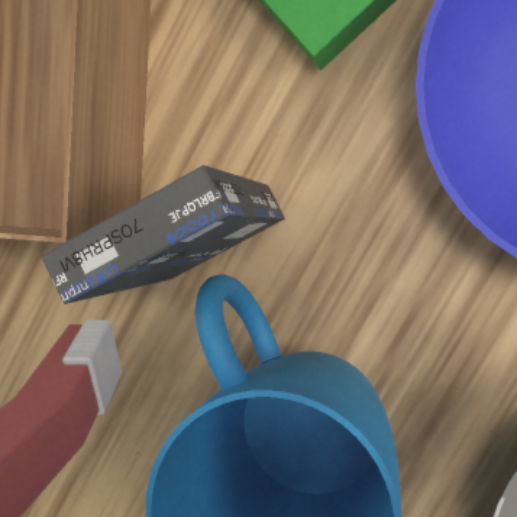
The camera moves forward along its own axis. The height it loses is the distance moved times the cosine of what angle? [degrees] 14
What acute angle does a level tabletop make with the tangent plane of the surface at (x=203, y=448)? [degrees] 86
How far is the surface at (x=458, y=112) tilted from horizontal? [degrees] 44
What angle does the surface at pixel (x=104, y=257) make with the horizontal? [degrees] 0
